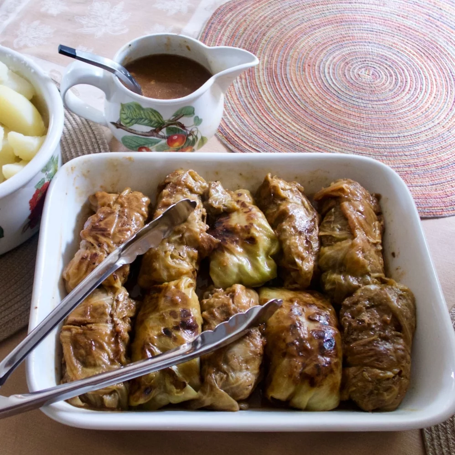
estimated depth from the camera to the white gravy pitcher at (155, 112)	0.620 m
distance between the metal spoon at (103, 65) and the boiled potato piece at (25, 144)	0.102 m
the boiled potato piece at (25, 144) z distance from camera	0.589 m
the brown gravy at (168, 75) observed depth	0.660 m
